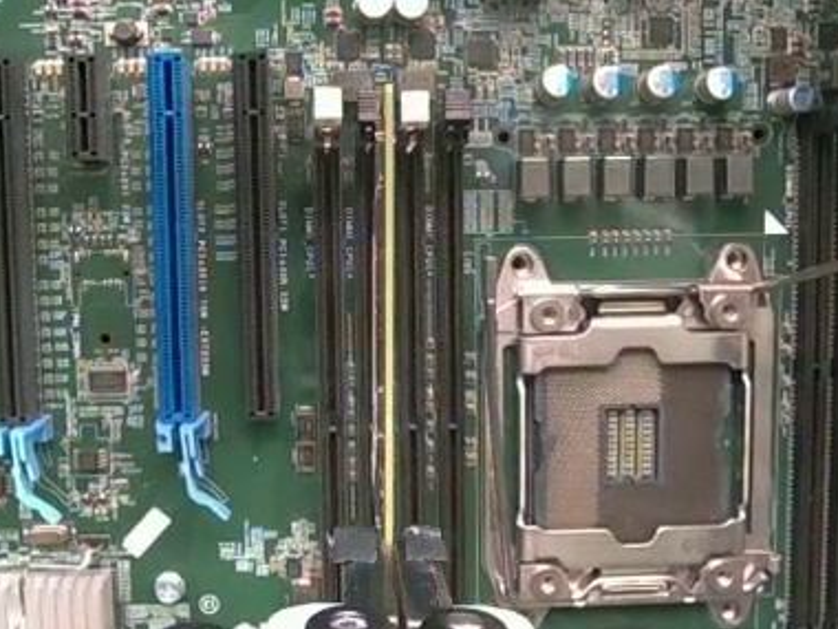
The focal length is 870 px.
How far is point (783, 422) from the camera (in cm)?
23.0
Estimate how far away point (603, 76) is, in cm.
21.5
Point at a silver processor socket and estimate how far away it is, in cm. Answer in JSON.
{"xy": [629, 424], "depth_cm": 22.5}
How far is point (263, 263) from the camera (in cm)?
21.7
